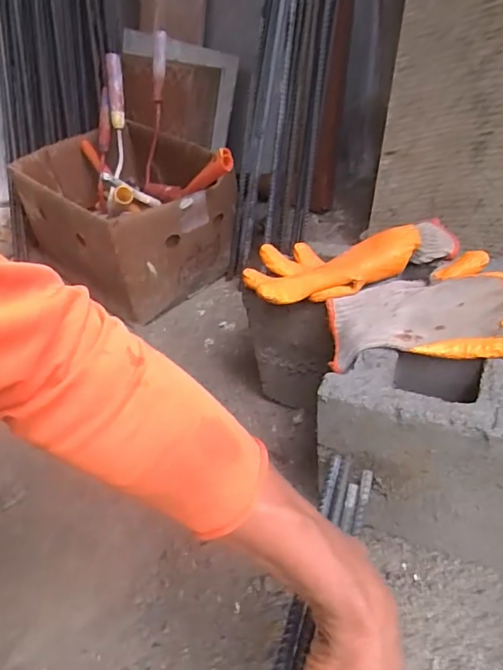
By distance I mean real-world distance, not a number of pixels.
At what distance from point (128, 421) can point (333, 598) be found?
0.497 ft

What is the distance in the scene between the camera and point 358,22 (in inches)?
34.32

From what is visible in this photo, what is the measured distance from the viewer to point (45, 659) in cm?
46.2

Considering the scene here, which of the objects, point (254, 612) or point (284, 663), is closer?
point (284, 663)

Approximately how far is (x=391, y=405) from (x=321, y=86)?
555 mm

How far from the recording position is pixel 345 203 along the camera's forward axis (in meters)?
0.984

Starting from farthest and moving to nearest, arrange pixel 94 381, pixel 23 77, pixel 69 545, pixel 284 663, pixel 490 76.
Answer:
1. pixel 23 77
2. pixel 490 76
3. pixel 69 545
4. pixel 284 663
5. pixel 94 381

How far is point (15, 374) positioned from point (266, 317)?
14.62 inches

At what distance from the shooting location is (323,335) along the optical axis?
555 millimetres

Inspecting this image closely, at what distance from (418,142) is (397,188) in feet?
0.233

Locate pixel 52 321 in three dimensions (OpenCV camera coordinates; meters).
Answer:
(-0.092, -0.006, 0.231)

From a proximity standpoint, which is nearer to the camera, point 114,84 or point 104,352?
point 104,352

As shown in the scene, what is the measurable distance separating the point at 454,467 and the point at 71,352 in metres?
0.333

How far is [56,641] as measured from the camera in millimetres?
473

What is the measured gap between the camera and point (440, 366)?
480 mm

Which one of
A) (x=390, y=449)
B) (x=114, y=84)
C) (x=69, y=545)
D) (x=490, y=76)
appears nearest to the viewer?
(x=390, y=449)

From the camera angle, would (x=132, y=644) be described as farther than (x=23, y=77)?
No

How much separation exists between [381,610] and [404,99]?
0.680 metres

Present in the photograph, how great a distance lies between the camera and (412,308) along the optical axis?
484 mm

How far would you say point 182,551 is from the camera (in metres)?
0.538

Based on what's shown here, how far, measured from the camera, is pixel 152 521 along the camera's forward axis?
0.559 metres

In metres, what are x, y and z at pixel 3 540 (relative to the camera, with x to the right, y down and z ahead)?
(-0.278, 0.230, 0.556)

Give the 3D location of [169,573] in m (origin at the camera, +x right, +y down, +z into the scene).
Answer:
(-0.087, 0.252, 0.524)
